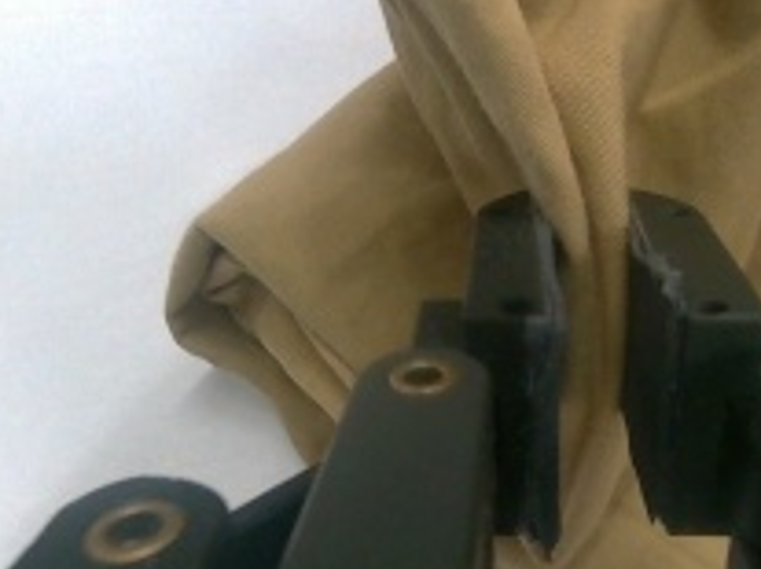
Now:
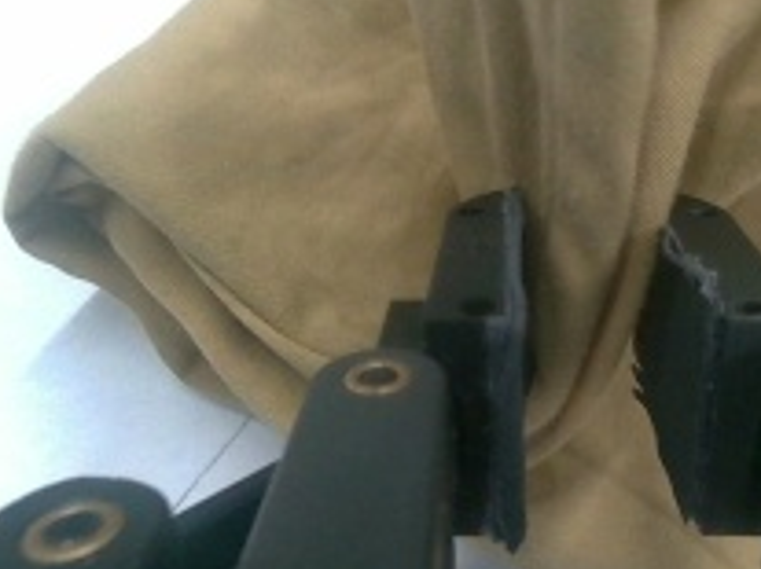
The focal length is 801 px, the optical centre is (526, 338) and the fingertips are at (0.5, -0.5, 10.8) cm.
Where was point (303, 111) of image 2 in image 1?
[421, 200]
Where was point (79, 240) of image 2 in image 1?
[228, 336]
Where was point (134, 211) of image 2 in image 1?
[271, 296]
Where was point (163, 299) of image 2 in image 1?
[307, 388]
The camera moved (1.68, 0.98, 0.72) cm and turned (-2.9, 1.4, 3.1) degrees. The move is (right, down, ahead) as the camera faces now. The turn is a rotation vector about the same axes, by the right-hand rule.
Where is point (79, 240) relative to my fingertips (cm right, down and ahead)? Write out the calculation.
Same point in image 1: (228, 336)
Lens distortion: small
Without the rotation = (228, 336) rotated by (2.9, -1.4, -3.1) degrees = (204, 312)
Disparity in x = 204 - 79 = 125 px
Pixels from centre = 204 - 526 = -322 px
Depth = (focal length · move right - pixels from centre · move ahead) / disparity = (801 · 1.68 - (-322) · 0.72) / 125 = (1345.68 - (-231.84)) / 125 = 1577.52 / 125 = 12.6 cm
Right of the camera = (x - centre x) · depth / focal length = (79 - 526) · 12.6 / 801 = -7.0 cm
Down from the camera = (y - centre y) · depth / focal length = (240 - 338) · 12.6 / 801 = -1.5 cm
From the fingertips = (right, down, depth) - fingertips = (-7.0, -1.5, 12.6) - (0.5, -0.5, 10.8) = (-7.5, -1.0, 1.8) cm
If I closed now, would that point be between the fingertips? no
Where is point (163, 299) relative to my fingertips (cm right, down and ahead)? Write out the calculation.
Same point in image 1: (307, 388)
Lens distortion: small
Without the rotation = (307, 388) rotated by (2.9, -1.4, -3.1) degrees = (288, 360)
Disparity in x = 288 - 163 = 125 px
Pixels from centre = 288 - 526 = -238 px
Depth = (focal length · move right - pixels from centre · move ahead) / disparity = (801 · 1.68 - (-238) · 0.72) / 125 = (1345.68 - (-171.36)) / 125 = 1517.04 / 125 = 12.1 cm
Right of the camera = (x - centre x) · depth / focal length = (163 - 526) · 12.1 / 801 = -5.5 cm
Down from the camera = (y - centre y) · depth / focal length = (299 - 338) · 12.1 / 801 = -0.6 cm
From the fingertips = (right, down, depth) - fingertips = (-5.5, -0.6, 12.1) - (0.5, -0.5, 10.8) = (-6.0, -0.1, 1.3) cm
If I closed now, would that point be between the fingertips? no
